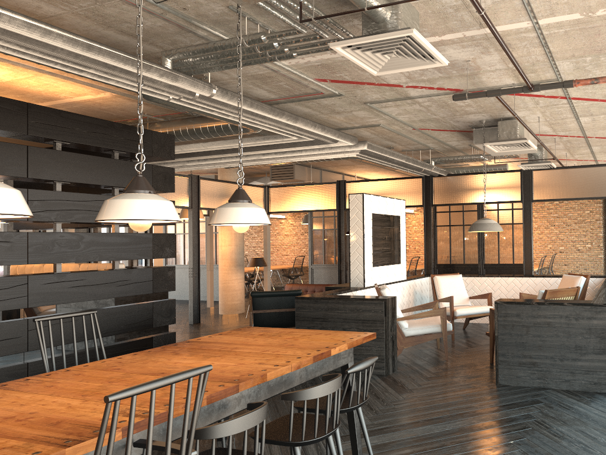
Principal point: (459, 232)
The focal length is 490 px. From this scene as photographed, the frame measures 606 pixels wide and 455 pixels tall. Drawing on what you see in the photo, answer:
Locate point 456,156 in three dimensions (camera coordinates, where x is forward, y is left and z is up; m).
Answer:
(8.75, 0.05, 1.35)

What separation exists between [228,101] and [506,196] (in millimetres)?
5667

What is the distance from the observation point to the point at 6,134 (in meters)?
4.37

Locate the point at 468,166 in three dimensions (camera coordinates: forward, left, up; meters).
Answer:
(10.18, -0.20, 1.36)

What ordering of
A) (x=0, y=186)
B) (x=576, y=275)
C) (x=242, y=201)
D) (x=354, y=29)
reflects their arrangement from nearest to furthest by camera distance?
(x=0, y=186)
(x=242, y=201)
(x=354, y=29)
(x=576, y=275)

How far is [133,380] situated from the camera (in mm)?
2382

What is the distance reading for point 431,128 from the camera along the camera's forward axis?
23.8ft

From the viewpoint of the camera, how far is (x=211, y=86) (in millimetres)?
4149

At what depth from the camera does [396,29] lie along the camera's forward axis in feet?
10.2

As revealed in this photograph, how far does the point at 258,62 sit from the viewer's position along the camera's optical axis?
12.9 feet

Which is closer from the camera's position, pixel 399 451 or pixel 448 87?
pixel 399 451

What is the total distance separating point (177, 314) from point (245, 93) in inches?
269

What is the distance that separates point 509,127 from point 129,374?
5247mm

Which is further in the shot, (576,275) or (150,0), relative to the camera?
(576,275)

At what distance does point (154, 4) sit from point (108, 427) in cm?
288

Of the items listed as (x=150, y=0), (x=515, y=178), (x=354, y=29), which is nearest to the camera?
(x=150, y=0)

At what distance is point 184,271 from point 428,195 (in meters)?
7.74

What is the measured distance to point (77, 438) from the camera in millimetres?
1663

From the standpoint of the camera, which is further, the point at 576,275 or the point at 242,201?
the point at 576,275

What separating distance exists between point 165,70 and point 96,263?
10.0 ft

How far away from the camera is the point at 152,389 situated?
4.80 ft

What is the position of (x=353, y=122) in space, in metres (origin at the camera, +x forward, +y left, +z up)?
(6.82, 1.47, 1.52)

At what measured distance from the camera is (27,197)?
4391 mm
